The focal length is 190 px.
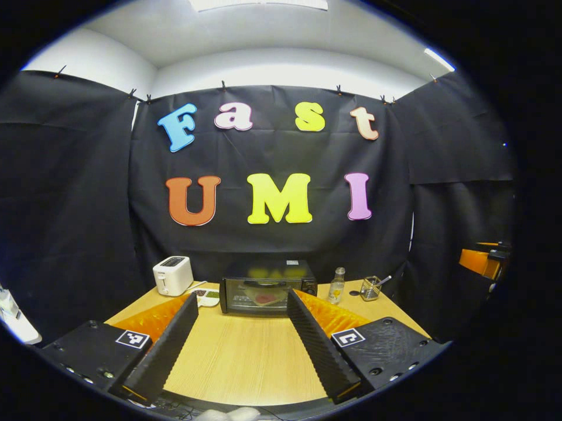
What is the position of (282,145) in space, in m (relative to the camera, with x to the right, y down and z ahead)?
(0.020, -0.392, 0.943)

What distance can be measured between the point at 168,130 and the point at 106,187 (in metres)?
0.504

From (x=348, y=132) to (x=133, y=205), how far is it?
1.313 m

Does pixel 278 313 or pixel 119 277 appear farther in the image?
pixel 119 277

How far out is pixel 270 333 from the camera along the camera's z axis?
475mm

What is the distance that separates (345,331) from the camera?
0.075 m

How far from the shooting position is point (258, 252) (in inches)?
36.14

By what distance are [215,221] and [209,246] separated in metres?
0.151

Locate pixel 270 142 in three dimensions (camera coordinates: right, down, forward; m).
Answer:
(-0.042, -0.406, 0.933)

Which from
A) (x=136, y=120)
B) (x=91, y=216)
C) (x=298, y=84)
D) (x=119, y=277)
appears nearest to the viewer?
(x=91, y=216)

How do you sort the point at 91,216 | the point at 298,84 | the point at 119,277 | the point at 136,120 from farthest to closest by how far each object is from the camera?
the point at 298,84 > the point at 136,120 > the point at 119,277 > the point at 91,216

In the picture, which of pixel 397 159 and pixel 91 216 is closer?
pixel 91 216

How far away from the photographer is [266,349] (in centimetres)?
39.3

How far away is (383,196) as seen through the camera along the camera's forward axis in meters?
0.973

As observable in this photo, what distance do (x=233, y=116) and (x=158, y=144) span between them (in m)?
0.464

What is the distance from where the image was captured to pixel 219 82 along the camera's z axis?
0.898 meters

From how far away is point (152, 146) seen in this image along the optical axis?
81.3cm

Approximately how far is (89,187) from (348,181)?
4.315 feet

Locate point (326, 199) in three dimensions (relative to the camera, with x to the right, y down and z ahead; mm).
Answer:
(248, -65, 982)

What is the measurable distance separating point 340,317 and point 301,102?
1183 millimetres

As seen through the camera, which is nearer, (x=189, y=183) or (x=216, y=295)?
(x=216, y=295)

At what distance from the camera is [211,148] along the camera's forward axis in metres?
0.888

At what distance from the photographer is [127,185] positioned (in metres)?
0.774
